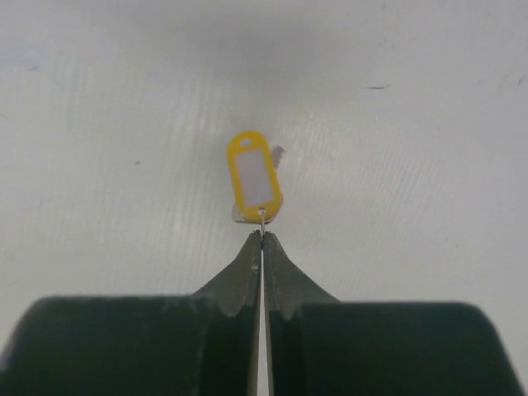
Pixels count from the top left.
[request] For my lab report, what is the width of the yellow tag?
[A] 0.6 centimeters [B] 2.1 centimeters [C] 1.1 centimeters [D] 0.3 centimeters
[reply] B
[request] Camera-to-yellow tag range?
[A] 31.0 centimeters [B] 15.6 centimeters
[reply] B
